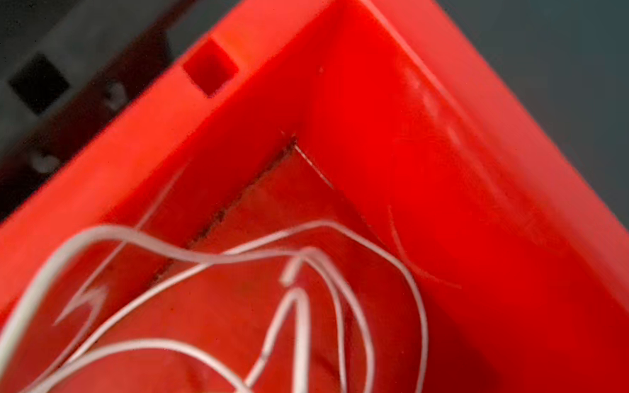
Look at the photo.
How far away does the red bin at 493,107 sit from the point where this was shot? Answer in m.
0.090 meters

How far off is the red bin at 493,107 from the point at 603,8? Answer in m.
0.141 meters

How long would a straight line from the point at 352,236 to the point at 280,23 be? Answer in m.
0.080 meters

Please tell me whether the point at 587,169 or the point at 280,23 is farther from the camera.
The point at 587,169

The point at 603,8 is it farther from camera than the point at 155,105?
Yes

